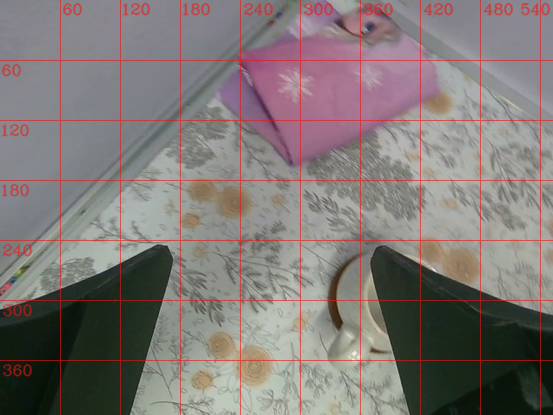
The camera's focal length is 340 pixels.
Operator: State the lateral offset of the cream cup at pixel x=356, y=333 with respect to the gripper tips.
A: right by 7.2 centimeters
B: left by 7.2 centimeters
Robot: A
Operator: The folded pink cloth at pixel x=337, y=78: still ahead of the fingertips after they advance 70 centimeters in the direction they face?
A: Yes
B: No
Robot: B
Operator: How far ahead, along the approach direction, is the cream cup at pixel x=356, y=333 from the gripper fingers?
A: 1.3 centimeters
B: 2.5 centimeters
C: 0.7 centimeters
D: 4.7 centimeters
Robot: B
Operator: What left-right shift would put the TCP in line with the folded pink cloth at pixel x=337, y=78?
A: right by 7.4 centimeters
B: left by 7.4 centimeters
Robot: A
